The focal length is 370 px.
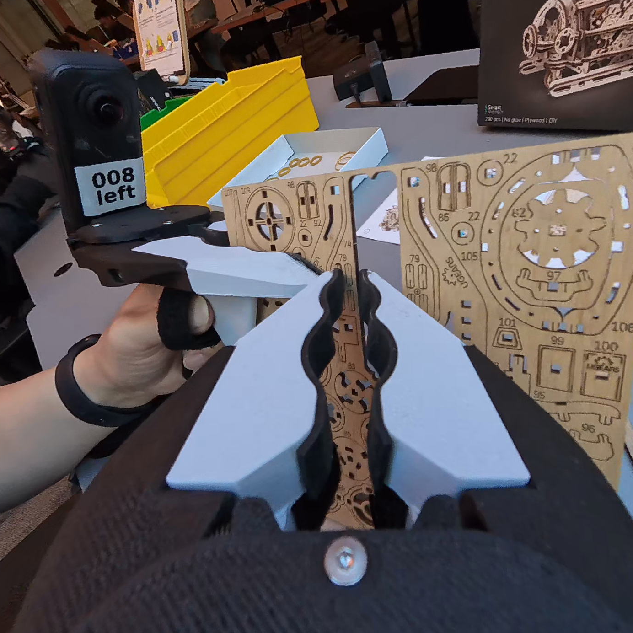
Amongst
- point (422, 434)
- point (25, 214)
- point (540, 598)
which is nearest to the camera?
point (540, 598)

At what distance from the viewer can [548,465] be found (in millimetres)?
63

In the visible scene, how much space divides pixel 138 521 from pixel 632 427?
0.713 ft

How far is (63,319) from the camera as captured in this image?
53.8cm

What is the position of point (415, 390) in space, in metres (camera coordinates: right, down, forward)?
(0.023, 0.016, 0.081)

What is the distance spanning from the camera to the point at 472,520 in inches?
2.32

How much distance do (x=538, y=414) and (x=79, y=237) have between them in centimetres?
22.4

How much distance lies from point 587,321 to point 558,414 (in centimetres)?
3.4

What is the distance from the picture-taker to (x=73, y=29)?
4.963 m

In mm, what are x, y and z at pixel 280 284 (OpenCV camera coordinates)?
(-13, -14, 156)

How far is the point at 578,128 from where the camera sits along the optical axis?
315 mm

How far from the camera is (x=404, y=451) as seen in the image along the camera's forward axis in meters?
0.068

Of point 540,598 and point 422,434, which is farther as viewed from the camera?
point 422,434

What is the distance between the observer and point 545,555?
0.052 m

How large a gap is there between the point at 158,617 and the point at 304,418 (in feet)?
0.120

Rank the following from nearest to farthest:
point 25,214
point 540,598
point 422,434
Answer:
point 540,598, point 422,434, point 25,214

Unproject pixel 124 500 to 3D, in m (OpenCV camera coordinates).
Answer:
(-0.031, 0.030, 0.066)

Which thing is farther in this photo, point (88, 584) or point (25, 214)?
point (25, 214)

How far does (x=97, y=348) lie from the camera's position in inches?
9.67

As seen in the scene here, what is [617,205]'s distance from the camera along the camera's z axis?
0.093 meters

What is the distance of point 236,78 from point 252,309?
660 millimetres
